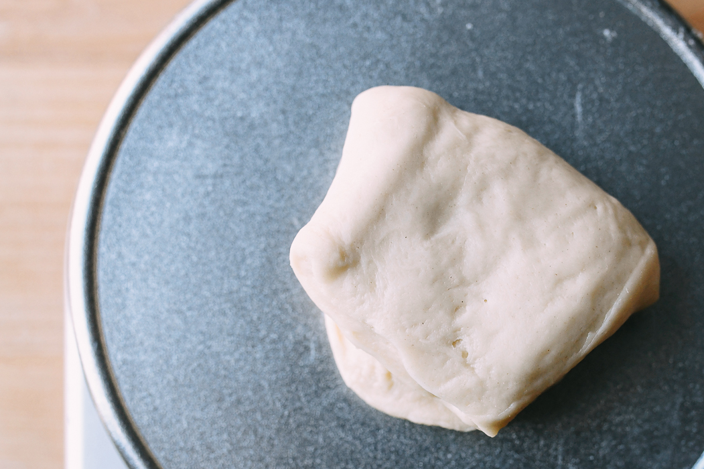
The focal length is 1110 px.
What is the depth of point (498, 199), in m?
0.25
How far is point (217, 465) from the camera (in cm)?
26.8
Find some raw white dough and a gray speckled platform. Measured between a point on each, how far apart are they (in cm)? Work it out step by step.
Raw white dough: at (467, 256), depth ≈ 24.9 cm
Gray speckled platform: at (270, 341), depth ≈ 26.9 cm
Offset in the image plane ≈ 5.1 cm
Depth offset = 26.9 - 24.9 = 2.0 cm
Distance = √(offset in the image plane² + depth offset²) = √(5.1² + 2.0²) = 5.5 cm
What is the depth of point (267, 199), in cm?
26.9
